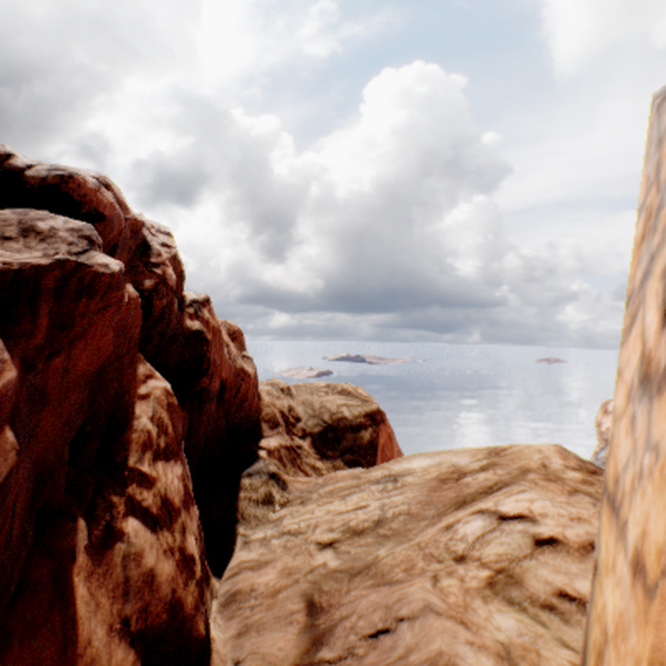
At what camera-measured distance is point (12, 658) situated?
6377mm

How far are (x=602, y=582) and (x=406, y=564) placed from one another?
6.26 metres

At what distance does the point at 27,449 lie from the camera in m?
7.86

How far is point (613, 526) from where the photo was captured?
5877 mm

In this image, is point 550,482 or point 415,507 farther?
point 415,507

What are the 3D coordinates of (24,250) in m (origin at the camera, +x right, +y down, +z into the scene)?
(-5.77, -1.51, 9.03)

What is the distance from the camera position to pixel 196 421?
62.4 ft

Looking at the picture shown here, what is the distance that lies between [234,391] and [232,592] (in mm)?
10340

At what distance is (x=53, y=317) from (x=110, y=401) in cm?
392

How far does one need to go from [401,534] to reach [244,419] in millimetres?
11826

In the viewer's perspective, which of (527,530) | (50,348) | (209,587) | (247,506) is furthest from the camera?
(247,506)

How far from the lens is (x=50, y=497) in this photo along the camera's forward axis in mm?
8627

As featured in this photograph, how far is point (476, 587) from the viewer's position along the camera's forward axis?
10423 millimetres

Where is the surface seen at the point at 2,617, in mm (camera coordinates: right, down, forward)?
(-4086, 3443, 6502)

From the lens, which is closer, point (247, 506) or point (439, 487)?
point (439, 487)

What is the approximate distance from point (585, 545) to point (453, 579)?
257 centimetres

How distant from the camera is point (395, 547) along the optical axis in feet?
41.6

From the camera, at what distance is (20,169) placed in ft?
38.0

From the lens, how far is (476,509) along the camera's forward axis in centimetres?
1273

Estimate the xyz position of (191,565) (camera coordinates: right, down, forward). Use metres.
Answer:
(-2.97, 4.62, 11.16)

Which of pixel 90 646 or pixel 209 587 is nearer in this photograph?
pixel 90 646

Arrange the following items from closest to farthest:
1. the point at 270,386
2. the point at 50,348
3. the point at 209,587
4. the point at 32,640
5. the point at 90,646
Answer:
the point at 32,640
the point at 90,646
the point at 50,348
the point at 209,587
the point at 270,386

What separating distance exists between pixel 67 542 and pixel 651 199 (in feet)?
31.7
